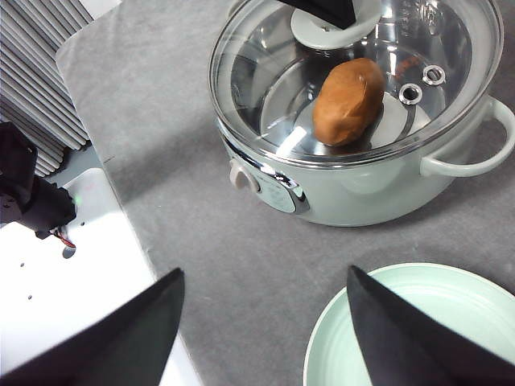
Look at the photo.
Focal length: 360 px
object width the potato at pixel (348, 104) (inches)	2.5
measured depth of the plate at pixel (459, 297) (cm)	31.8
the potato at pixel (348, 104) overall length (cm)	8.8
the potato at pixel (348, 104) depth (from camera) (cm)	32.8
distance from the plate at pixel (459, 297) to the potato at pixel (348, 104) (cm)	19.5
